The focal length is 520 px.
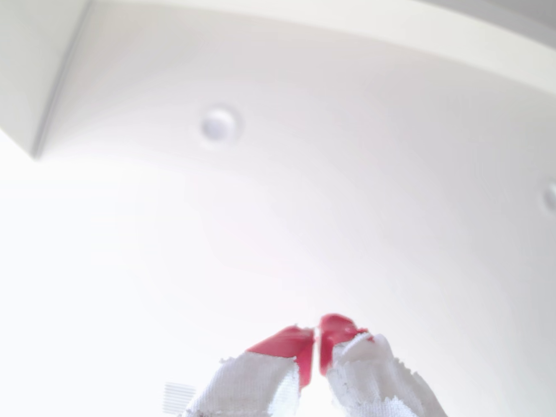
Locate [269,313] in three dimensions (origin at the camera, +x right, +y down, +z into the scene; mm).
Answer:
(-12, 145, 705)

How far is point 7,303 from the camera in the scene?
2.239 feet

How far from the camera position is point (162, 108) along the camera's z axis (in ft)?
2.47

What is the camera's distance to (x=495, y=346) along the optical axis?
0.71 m

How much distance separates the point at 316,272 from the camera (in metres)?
0.72

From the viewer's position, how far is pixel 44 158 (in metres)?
0.73

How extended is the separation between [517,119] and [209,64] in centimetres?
52.5

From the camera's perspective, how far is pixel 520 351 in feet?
2.35

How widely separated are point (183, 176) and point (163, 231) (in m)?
0.08

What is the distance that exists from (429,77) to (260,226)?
37.2 centimetres

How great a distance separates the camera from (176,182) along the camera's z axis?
733 millimetres

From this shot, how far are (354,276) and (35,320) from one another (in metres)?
0.48

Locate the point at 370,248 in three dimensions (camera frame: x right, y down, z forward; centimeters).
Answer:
(13.3, 5.7, 73.2)

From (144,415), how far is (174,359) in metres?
0.10

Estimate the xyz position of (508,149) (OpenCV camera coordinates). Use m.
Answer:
(0.385, -0.102, 0.781)

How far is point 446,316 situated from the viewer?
0.72 m

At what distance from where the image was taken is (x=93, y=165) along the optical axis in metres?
0.73

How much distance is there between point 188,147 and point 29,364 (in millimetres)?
413
